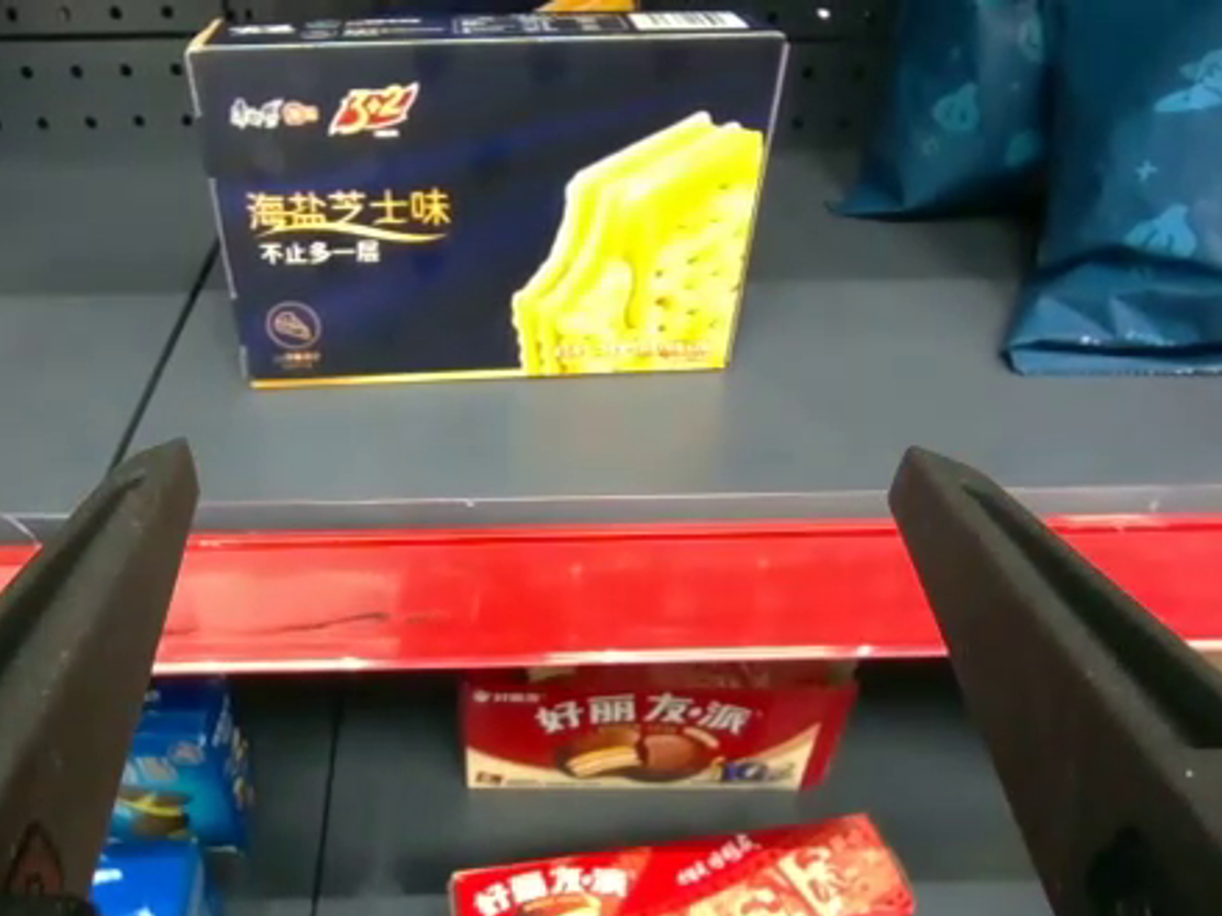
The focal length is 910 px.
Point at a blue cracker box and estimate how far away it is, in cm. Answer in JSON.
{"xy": [485, 201], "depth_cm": 27.8}
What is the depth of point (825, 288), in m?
0.36
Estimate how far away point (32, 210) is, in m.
0.44
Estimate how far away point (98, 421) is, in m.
0.30
